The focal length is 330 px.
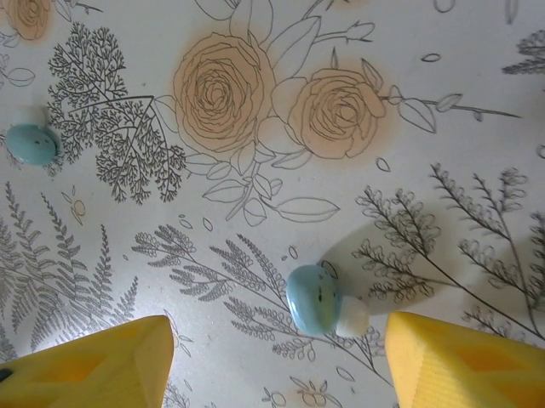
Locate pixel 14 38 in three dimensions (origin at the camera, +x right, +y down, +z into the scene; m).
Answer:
(-0.120, -0.076, 0.152)

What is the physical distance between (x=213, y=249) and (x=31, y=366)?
0.220 ft

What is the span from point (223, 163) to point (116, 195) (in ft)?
0.19

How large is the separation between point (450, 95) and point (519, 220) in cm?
3.6

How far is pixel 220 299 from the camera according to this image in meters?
0.13

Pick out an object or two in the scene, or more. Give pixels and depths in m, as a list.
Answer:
- pale blue earbud (317, 299): 0.096 m
- floral table (256, 170): 0.112 m

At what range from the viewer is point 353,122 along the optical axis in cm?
9.6

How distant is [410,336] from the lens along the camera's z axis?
78mm

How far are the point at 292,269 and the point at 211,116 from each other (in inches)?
2.37

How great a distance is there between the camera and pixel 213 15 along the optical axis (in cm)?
10.9

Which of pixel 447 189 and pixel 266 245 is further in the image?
pixel 266 245

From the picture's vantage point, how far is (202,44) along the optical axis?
113 mm

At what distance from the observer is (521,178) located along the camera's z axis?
0.08m

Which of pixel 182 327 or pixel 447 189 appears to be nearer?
pixel 447 189

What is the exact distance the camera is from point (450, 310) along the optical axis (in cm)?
9.4

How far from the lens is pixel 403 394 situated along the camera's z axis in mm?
84

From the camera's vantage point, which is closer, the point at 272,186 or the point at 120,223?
the point at 272,186

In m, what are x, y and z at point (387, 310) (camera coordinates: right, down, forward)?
(0.035, 0.033, 0.102)
